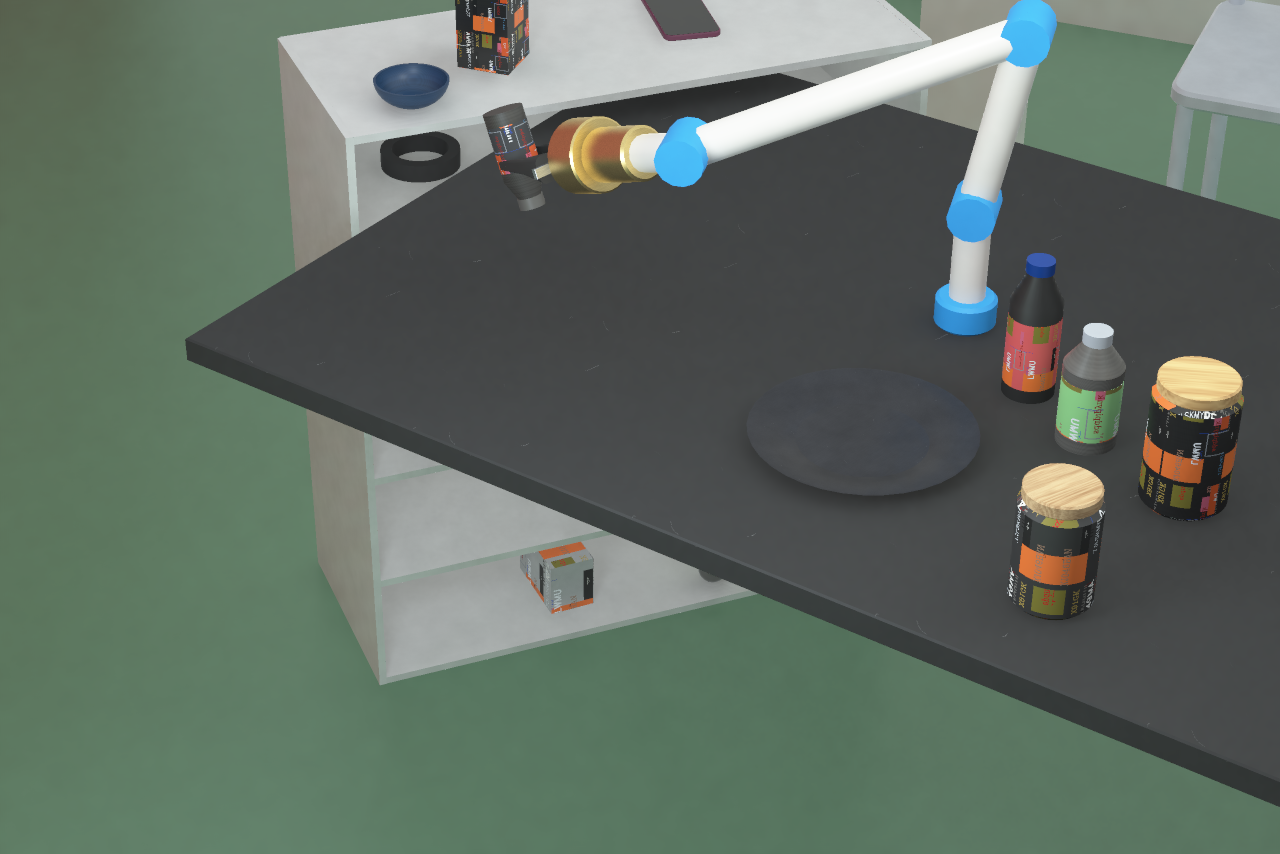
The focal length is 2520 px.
Is the plate at [863, 431] more than 600 centimetres from where the picture was taken? (Y/N)
N.

Find the depth of the jar at [1191, 438].
241 centimetres.

Is the bottle at [1033, 334] at less than 400 centimetres from the camera? (Y/N)
Y.

Is the point at [415, 640] or is the point at [822, 474] the farther one from the camera?
The point at [415, 640].

Depth of the point at [1049, 76] minus depth of the point at [1030, 378]?
258 centimetres.

How far does the point at [565, 311] lie from the point of view of this shot?
280 centimetres.

Give me the range from the camera to the point at [941, 424].
259 centimetres.

